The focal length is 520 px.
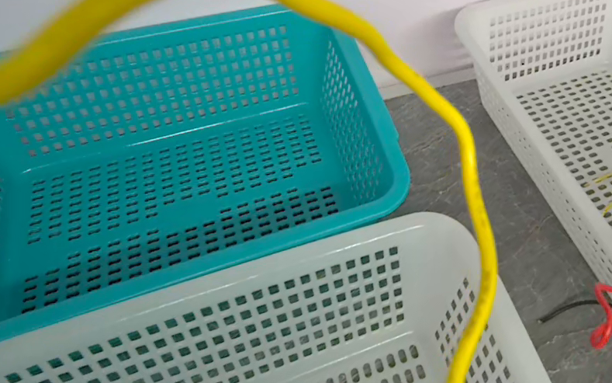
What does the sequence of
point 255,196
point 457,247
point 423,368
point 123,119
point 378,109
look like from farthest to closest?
1. point 123,119
2. point 255,196
3. point 378,109
4. point 423,368
5. point 457,247

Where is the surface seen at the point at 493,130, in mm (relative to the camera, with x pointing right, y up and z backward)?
(208, 61, -548)

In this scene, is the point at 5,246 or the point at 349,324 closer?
the point at 349,324

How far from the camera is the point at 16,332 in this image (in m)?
0.37

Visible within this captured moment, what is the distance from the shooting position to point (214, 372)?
41.8 cm

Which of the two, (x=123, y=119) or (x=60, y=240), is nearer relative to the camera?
(x=60, y=240)

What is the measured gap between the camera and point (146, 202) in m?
0.55

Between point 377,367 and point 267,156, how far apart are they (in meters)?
0.23

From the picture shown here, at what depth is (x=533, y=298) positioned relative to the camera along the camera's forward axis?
435 millimetres

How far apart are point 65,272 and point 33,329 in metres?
0.16

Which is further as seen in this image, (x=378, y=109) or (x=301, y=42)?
(x=301, y=42)

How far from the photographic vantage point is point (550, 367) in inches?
15.78

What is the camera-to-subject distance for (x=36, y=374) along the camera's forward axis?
1.248 ft

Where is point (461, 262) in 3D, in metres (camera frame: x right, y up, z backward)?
(0.110, -0.047, -0.358)

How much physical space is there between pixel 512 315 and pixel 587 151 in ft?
0.90

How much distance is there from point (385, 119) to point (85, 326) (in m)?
0.24

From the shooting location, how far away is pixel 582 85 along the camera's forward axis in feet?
1.84

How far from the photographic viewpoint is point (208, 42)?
0.55m

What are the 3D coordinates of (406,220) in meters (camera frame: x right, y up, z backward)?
(0.075, -0.019, -0.377)

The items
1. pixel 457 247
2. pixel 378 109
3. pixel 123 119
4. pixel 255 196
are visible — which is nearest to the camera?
pixel 457 247

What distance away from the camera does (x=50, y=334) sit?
0.37 meters

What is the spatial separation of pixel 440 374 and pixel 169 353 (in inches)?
7.47

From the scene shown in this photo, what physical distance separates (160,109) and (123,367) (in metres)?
0.26
